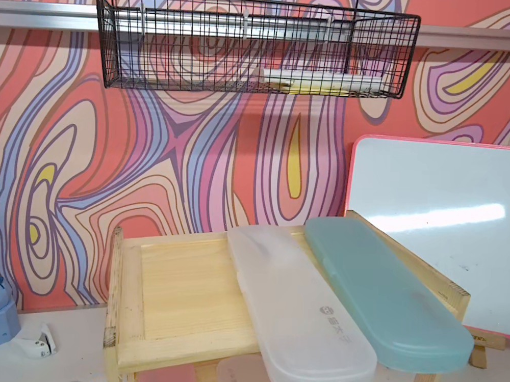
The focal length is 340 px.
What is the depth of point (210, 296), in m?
0.32
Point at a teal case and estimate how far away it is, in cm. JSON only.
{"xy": [419, 339], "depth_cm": 24.3}
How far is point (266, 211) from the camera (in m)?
0.67
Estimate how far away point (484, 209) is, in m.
0.54
